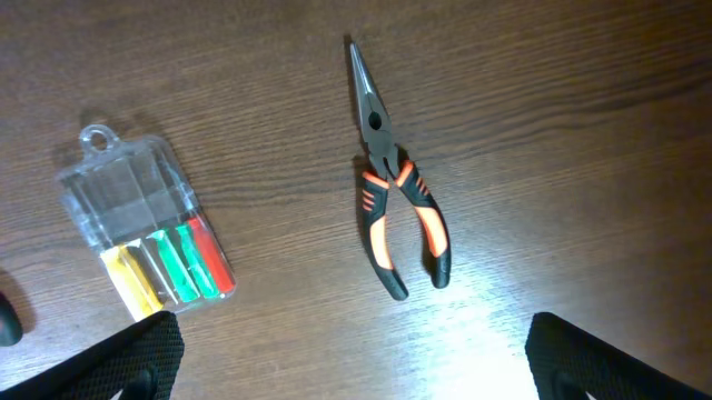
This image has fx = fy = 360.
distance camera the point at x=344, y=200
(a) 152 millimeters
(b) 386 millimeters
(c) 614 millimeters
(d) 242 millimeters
(d) 242 millimeters
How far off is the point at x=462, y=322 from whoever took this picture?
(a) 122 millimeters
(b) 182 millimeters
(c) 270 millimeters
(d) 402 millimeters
(c) 270 millimeters
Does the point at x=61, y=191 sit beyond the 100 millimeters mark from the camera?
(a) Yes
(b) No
(a) Yes
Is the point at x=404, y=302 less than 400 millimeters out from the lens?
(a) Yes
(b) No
(a) Yes
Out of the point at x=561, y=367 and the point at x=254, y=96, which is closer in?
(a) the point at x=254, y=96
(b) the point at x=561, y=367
(b) the point at x=561, y=367
